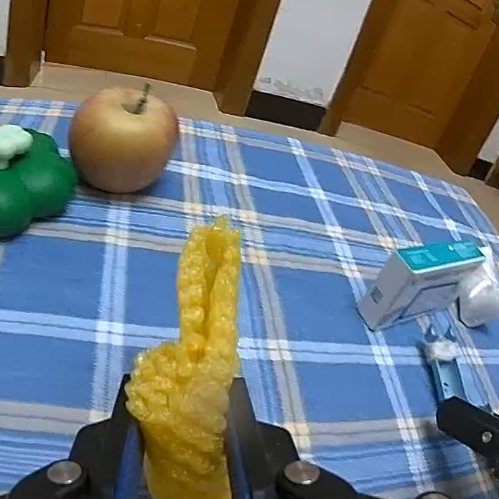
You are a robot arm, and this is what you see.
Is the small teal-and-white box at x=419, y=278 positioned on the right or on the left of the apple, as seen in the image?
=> right
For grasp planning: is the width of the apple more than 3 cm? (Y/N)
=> Y
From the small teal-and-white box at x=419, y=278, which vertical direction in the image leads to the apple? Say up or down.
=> up
